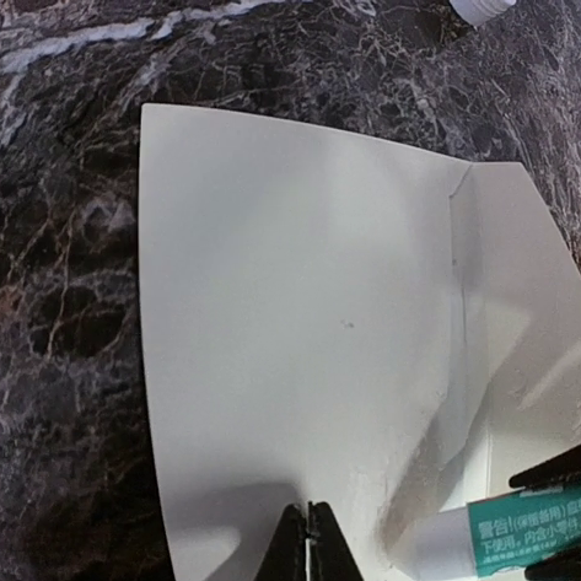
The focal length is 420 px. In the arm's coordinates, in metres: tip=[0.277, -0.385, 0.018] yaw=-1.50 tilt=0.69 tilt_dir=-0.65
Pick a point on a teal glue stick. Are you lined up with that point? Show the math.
Teal glue stick: pixel (517, 528)
Spot straight below the gripper: (298, 513)
Offset right in the image: about 0.043 m
Offset up in the image: about -0.005 m
Image right, in the arm's axes = (cos(yaw), sin(yaw)) = (cos(-1.50), sin(-1.50)) = (0.071, -0.997)
Image up, in the arm's axes = (-sin(yaw), cos(yaw)) = (0.997, 0.071)
Move = offset right * image right + offset up * image up = 0.043 * (0.071, -0.997) + (-0.005) * (0.997, 0.071) = (-0.002, -0.043) m
New position = tip + move = (0.277, -0.385) + (-0.002, -0.043) = (0.275, -0.428) m
Distance to move = sqrt((-0.002)^2 + (-0.043)^2) = 0.043 m
Lined up (within 0.02 m)? 0.043 >= 0.02, so no
